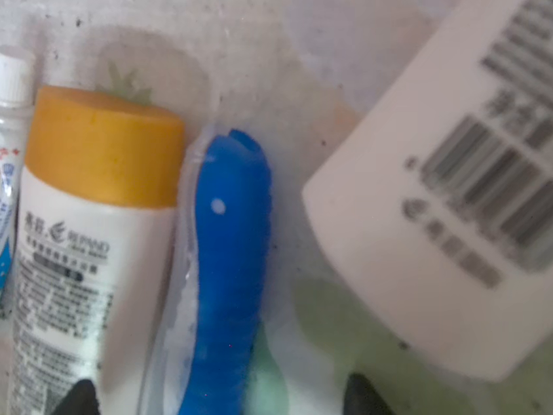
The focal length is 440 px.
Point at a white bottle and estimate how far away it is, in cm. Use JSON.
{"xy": [105, 153], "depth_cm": 9.8}
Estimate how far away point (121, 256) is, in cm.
10.0
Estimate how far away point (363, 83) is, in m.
0.089
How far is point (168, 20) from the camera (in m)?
0.108
